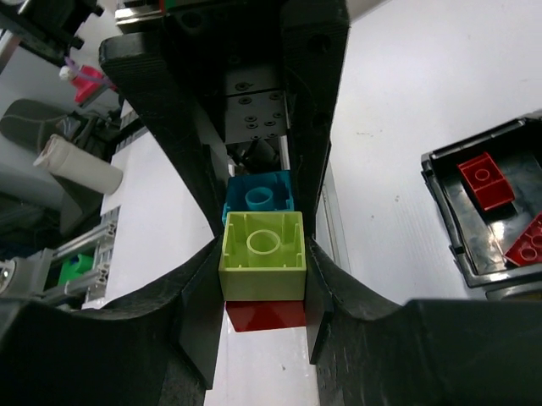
Seen from the camera, pixel (246, 181) lies at a depth of 16.0 cm.
Seen from the camera, pixel (19, 236) lies at a depth of 284.4 cm.
The range from the camera to pixel (437, 37) is 51.3 cm.
Ranking pixel (502, 178) and pixel (323, 88) by depth, the farther comes out as pixel (502, 178).
